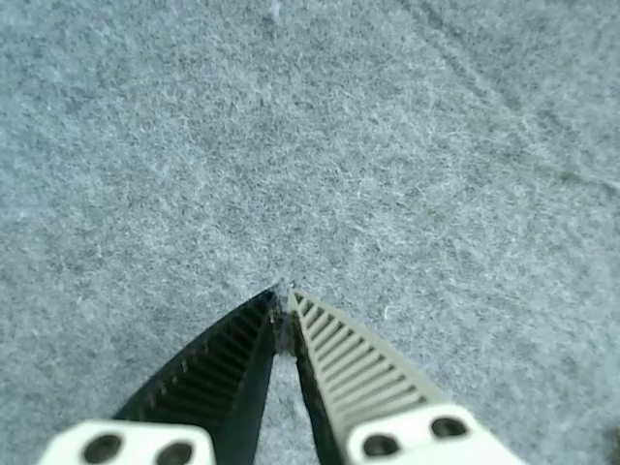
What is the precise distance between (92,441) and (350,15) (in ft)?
0.432

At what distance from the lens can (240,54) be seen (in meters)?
0.140

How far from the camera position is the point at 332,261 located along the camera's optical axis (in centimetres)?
15.3

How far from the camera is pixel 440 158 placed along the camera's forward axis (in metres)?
0.147

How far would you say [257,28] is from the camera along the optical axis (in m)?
0.139

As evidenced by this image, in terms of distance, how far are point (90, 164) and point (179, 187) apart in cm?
3.0

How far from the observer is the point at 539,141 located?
14.6 cm

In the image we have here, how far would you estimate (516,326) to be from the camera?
0.517ft

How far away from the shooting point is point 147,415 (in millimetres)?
80

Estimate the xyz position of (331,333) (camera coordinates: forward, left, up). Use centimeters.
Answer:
(10.8, -0.6, -2.5)

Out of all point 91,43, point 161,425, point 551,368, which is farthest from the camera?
point 551,368

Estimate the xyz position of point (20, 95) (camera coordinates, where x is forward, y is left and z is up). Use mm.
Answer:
(142, 93, 45)

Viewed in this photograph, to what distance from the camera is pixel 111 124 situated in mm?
144

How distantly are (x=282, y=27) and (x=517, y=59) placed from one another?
76 mm

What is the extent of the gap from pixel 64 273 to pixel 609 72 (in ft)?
0.639

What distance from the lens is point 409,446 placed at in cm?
7.0

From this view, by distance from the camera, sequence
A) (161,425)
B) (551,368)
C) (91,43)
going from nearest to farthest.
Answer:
(161,425) < (91,43) < (551,368)

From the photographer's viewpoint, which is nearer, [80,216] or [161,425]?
[161,425]

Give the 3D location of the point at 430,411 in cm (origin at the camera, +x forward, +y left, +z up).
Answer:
(7.7, -2.1, -3.1)

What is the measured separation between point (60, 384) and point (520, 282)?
6.70 inches

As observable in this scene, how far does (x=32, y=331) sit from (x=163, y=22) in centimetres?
11.6

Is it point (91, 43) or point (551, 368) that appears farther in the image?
point (551, 368)
